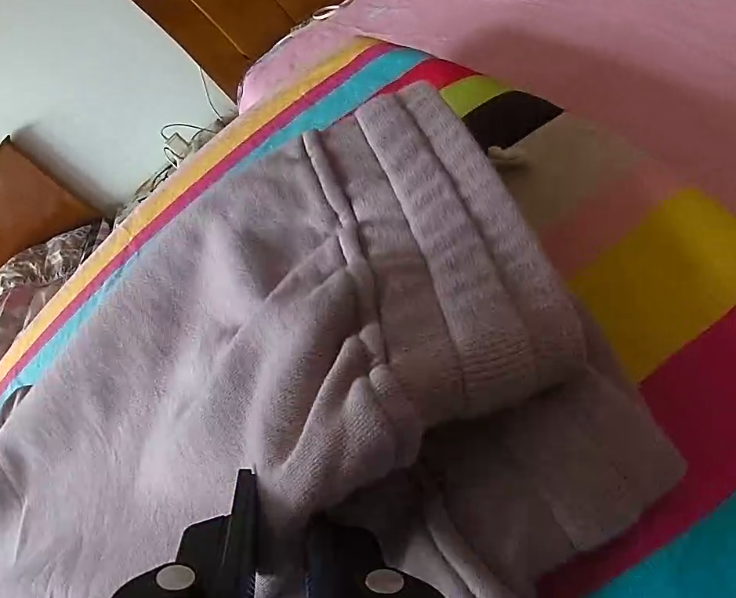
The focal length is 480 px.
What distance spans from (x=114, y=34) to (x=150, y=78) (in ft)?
0.656

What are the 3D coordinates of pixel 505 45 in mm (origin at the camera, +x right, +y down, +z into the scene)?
(172, -299, 499)

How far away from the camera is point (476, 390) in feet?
0.366

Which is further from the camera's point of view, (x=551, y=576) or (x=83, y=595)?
(x=83, y=595)

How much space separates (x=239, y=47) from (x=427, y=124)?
50.86 inches

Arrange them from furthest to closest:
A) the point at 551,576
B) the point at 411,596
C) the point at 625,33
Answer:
the point at 625,33 > the point at 551,576 > the point at 411,596

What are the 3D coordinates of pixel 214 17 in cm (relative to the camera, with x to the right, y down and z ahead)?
(-39.2, -82.5, 116.9)

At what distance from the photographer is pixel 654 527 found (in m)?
0.090

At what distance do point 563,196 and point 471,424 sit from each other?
4.02 inches

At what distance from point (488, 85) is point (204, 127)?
4.493ft

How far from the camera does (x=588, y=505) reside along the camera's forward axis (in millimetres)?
99

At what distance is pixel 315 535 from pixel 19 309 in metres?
1.510

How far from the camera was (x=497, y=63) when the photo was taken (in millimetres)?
479

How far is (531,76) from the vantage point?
0.427m

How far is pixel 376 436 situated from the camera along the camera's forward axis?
4.01 inches

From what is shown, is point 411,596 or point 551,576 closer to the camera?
point 411,596

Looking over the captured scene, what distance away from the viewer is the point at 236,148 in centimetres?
41.5

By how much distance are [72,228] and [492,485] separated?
173.8 cm

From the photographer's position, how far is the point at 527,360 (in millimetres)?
112

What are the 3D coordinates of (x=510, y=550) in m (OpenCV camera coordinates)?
(0.036, 0.057, 0.100)

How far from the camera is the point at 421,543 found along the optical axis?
10.5 cm

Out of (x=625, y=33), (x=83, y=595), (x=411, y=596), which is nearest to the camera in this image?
(x=411, y=596)

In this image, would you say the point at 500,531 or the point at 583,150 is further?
the point at 583,150
